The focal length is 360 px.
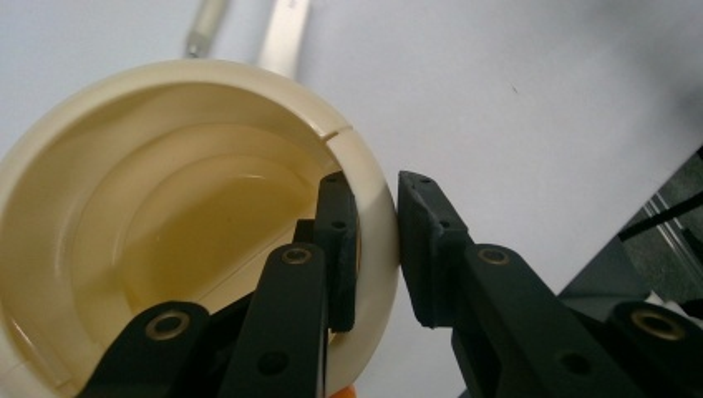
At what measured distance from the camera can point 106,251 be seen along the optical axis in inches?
5.48

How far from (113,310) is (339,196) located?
0.107 m

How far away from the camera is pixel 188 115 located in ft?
0.418

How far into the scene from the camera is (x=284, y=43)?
0.190 m

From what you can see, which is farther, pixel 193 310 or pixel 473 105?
pixel 473 105

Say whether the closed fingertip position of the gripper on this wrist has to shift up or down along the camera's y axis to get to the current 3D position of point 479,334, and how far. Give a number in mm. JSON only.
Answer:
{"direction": "down", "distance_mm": 19}

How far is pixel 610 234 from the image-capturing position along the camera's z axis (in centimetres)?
24.2

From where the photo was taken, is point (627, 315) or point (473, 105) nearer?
point (627, 315)

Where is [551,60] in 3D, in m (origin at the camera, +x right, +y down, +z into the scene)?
(0.144, -0.100, 0.258)

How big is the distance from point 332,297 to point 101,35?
0.200 m

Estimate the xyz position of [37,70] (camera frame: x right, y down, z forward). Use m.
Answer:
(-0.157, -0.064, 0.178)

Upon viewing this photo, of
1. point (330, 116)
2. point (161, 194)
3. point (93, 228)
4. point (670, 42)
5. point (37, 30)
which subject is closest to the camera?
point (330, 116)

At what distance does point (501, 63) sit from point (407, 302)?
17.3 cm

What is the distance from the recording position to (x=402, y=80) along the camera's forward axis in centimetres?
22.6

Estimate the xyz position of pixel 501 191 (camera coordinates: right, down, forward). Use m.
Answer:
(0.095, -0.005, 0.228)

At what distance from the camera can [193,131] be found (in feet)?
0.453

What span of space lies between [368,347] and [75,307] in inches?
3.93

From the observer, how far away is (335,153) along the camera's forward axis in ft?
0.348

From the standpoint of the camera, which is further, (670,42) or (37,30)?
(670,42)

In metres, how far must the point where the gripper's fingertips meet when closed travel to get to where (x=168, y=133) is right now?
0.086

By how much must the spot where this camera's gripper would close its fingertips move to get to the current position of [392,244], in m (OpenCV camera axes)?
(0.002, 0.005, -0.012)

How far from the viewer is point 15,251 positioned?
101 mm

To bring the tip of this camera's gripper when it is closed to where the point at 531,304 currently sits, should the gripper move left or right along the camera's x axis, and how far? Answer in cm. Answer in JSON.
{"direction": "right", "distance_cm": 2.1}

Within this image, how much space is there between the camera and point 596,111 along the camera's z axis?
259 millimetres

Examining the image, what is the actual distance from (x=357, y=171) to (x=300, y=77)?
127 millimetres

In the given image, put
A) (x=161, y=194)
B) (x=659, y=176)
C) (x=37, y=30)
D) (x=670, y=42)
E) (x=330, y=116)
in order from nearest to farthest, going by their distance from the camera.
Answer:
(x=330, y=116) < (x=161, y=194) < (x=37, y=30) < (x=659, y=176) < (x=670, y=42)

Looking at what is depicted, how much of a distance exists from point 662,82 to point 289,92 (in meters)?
0.318
